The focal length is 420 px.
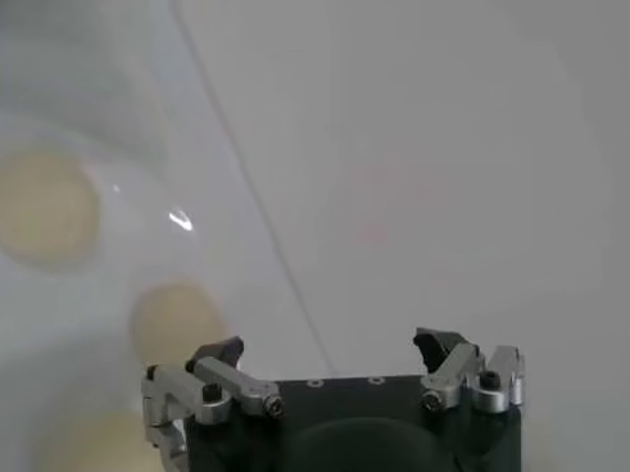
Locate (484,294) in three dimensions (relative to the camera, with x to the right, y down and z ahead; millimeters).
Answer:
(195, 67, 487)

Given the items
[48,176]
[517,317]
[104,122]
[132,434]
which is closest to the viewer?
[132,434]

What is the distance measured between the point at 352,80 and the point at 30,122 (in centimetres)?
34.4

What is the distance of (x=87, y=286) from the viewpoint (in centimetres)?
32.7

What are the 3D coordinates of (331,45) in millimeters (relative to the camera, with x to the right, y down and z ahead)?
(20, -233, 521)

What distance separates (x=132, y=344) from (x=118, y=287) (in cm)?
4.9

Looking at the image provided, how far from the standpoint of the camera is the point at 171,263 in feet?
1.36

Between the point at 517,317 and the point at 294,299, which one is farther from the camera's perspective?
the point at 294,299

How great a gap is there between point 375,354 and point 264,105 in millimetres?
365

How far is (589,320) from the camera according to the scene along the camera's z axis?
444 mm

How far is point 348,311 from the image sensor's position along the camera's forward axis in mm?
566

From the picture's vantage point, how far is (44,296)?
294 millimetres

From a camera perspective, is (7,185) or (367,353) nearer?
(7,185)

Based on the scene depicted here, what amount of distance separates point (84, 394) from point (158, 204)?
0.669ft

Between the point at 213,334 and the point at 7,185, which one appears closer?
the point at 7,185

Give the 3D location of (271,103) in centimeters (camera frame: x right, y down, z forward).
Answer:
(-5.9, -17.8, 57.0)

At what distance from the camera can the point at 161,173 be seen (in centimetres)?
46.1

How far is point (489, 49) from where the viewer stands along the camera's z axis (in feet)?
1.47

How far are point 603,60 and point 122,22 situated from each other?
53.4cm

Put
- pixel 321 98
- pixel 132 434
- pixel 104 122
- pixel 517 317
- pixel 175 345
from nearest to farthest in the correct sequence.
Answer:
pixel 132 434
pixel 175 345
pixel 104 122
pixel 517 317
pixel 321 98

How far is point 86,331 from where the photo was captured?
0.31 m

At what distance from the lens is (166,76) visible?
0.55 m

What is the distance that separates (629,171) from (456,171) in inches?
6.37
